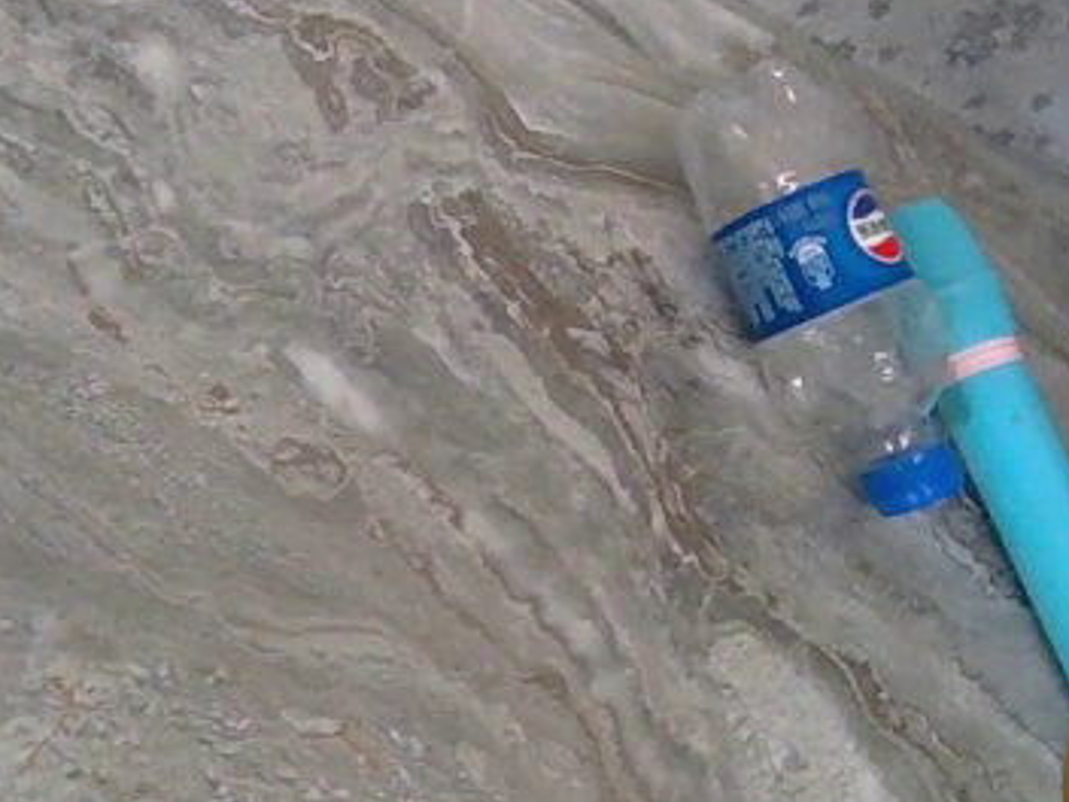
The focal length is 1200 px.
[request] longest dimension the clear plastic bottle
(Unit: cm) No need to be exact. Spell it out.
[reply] fifteen centimetres
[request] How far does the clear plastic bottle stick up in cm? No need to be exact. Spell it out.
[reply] six centimetres
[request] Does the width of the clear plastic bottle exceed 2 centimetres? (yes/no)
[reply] yes
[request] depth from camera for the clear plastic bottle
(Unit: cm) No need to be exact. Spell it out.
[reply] thirty-nine centimetres
